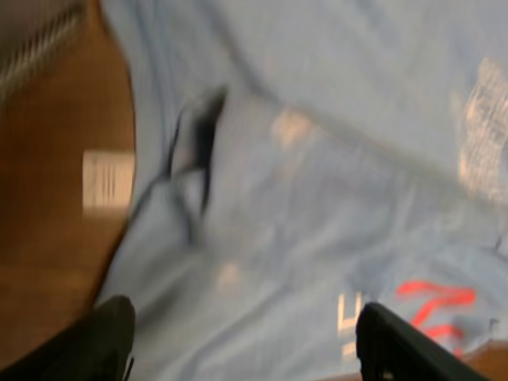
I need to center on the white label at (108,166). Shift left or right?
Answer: Left
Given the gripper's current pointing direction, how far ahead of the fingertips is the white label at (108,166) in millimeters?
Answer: About 91 millimetres
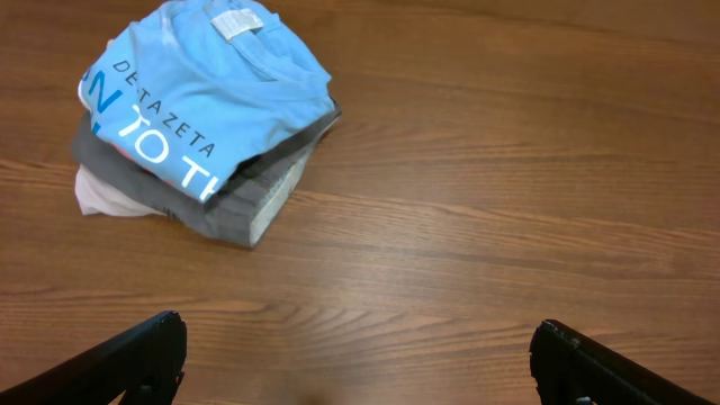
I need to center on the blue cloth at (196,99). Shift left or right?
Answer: Left
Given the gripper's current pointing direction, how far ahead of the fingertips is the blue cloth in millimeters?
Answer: About 300 millimetres
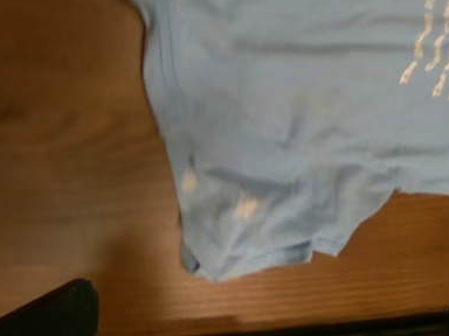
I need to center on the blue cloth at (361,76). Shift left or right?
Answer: Right
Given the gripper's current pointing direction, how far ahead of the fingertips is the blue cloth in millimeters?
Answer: About 247 millimetres
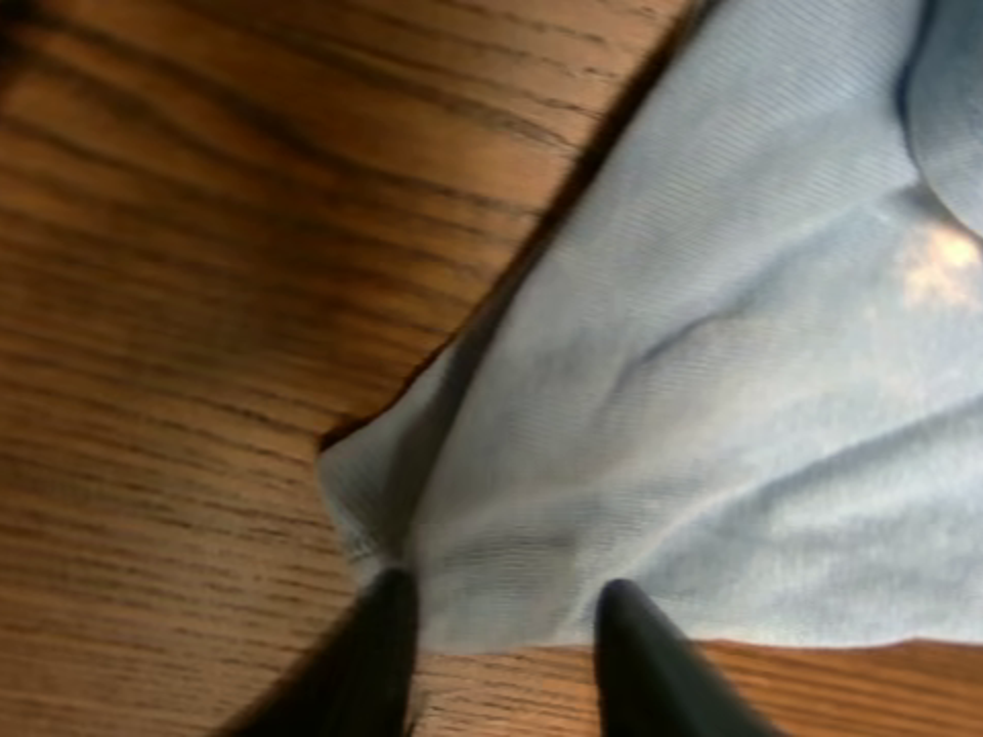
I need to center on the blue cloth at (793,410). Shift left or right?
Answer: Right
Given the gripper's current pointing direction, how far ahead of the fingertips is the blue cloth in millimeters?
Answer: About 35 millimetres
